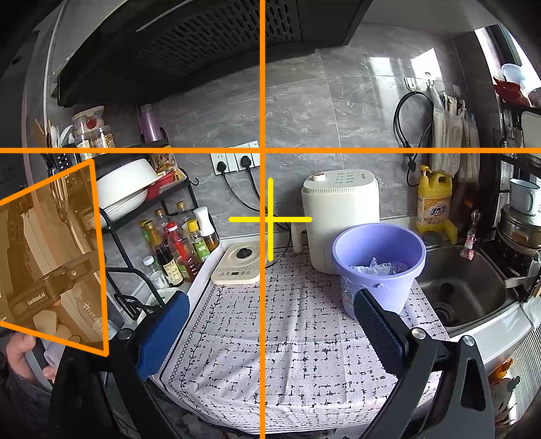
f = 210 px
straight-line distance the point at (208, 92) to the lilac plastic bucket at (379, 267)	72 cm
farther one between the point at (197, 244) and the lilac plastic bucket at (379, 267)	the point at (197, 244)
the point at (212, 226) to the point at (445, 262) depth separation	26 cm
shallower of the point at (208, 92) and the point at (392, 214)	the point at (208, 92)
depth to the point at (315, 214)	50 cm
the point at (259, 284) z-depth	61 cm
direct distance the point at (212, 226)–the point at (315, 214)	44 cm
